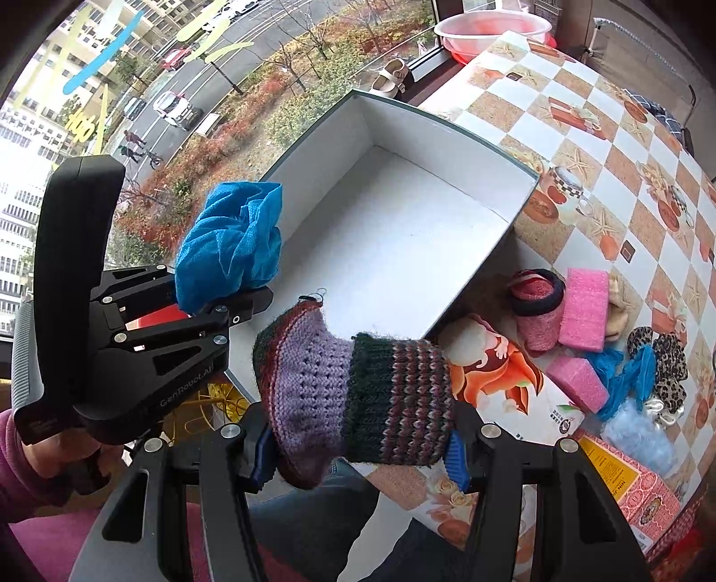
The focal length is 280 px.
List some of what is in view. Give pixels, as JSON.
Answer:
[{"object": "checkered table", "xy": [582, 148]}, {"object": "black band", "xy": [537, 309]}]

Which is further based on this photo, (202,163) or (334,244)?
(202,163)

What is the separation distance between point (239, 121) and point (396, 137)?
9.044 feet

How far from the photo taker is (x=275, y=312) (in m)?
0.32

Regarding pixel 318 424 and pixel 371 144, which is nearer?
pixel 318 424

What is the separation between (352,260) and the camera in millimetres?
300

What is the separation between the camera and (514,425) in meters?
0.17

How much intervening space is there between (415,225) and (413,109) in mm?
126

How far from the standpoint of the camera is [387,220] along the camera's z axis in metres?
0.29

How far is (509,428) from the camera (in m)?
0.18

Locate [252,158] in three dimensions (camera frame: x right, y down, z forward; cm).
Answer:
(-90.2, -122.4, 193.2)

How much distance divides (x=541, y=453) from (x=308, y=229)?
31.5cm

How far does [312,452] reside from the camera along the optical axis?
84 millimetres

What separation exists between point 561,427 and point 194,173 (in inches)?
121.38

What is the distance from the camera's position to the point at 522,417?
17.4 cm

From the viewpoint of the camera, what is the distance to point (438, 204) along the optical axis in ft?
0.92

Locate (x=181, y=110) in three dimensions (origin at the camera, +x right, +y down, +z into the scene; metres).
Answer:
(-2.477, -2.692, 2.470)

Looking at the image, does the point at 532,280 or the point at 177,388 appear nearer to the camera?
the point at 177,388
